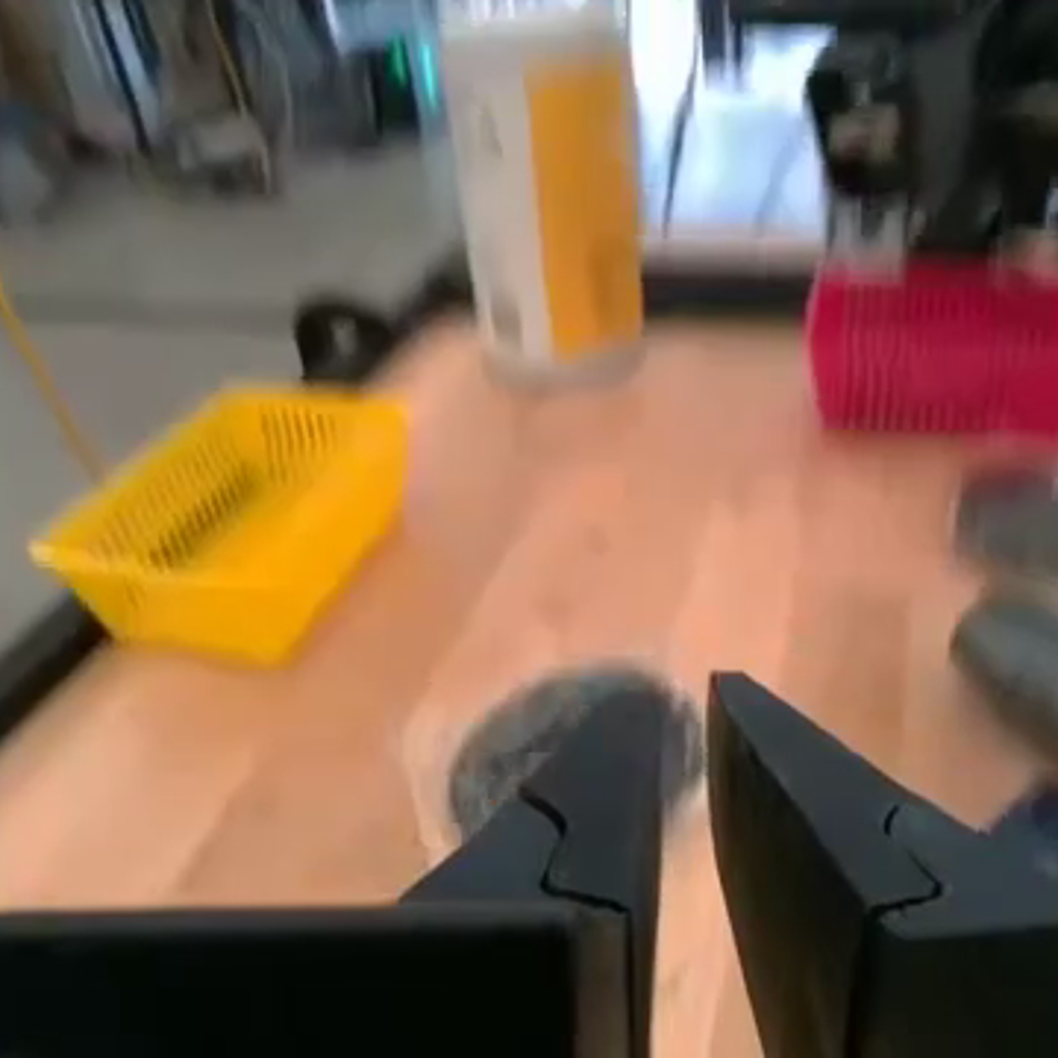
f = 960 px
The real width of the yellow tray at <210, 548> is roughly sixteen centimetres.
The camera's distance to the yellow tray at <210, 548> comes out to forty-eight centimetres.
